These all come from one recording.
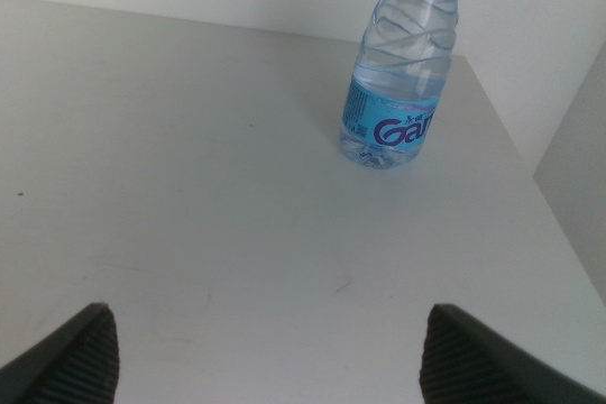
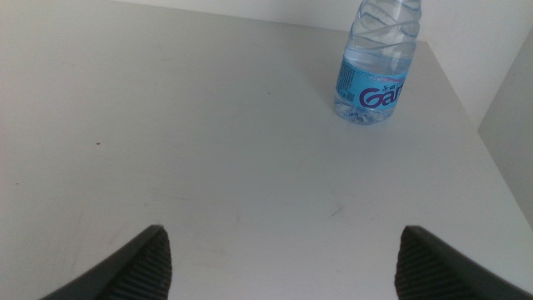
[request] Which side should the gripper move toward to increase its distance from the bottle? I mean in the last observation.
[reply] left
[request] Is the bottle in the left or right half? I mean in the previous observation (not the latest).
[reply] right
